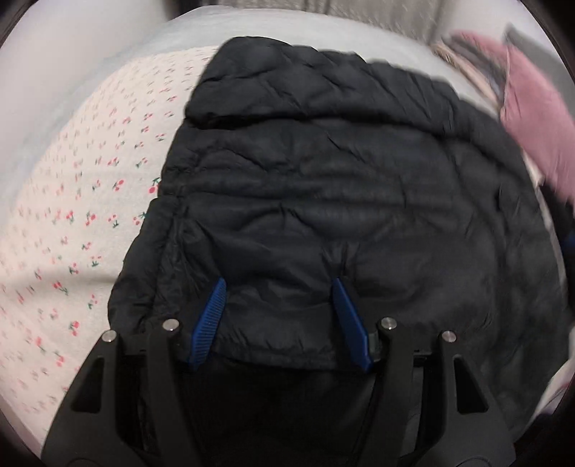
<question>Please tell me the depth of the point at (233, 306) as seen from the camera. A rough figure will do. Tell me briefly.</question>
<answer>The distance from the camera to the point at (233, 306) is 11 cm.</answer>
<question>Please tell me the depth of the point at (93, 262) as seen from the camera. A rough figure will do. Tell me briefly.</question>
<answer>The distance from the camera to the point at (93, 262) is 13 cm.</answer>
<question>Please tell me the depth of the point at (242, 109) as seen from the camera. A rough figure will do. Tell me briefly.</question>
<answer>The distance from the camera to the point at (242, 109) is 17 cm.</answer>
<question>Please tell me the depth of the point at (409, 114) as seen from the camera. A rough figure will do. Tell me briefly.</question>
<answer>The distance from the camera to the point at (409, 114) is 19 cm.</answer>
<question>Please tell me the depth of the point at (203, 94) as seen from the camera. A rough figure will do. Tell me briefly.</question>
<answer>The distance from the camera to the point at (203, 94) is 18 cm.</answer>
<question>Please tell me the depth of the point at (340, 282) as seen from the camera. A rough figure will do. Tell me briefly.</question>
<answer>The distance from the camera to the point at (340, 282) is 10 cm.</answer>
